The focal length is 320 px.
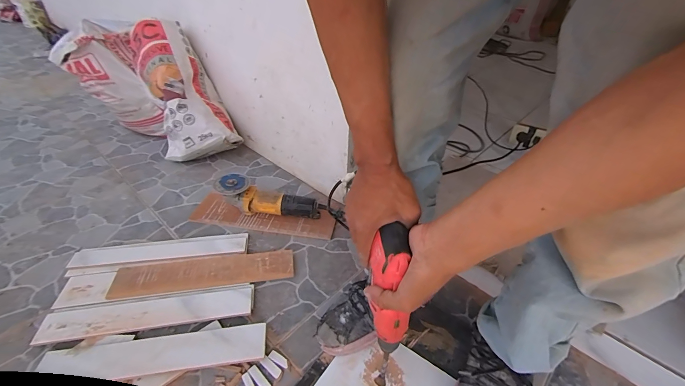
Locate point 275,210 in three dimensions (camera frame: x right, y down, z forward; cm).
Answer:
(-18.0, 4.8, 86.8)

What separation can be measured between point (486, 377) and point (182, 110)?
1042 mm

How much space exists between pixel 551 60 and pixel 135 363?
259.9 cm

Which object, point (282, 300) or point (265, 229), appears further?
point (265, 229)

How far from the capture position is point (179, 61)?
1.058 meters

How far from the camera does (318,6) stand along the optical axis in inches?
12.14

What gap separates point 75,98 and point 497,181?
6.726ft

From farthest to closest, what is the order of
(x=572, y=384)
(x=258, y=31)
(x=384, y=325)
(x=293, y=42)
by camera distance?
1. (x=258, y=31)
2. (x=293, y=42)
3. (x=572, y=384)
4. (x=384, y=325)

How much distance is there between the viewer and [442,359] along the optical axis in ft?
1.949

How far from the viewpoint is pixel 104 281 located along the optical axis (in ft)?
2.347

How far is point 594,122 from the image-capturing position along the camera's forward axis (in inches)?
9.24

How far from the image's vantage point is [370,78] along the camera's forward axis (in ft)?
1.113

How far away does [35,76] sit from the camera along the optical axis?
1.885m

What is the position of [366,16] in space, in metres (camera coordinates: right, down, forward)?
(0.023, -0.172, 0.312)

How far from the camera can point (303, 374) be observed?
570 mm

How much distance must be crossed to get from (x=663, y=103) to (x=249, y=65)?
38.17 inches

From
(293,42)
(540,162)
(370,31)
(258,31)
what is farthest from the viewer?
(258,31)

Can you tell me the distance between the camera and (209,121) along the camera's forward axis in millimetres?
1036

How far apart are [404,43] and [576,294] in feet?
1.076

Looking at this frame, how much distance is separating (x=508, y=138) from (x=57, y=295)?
1.359 meters

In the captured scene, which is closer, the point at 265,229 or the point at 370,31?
the point at 370,31

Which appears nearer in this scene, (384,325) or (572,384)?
(384,325)

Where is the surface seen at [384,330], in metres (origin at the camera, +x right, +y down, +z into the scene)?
(0.057, 0.187, 0.438)
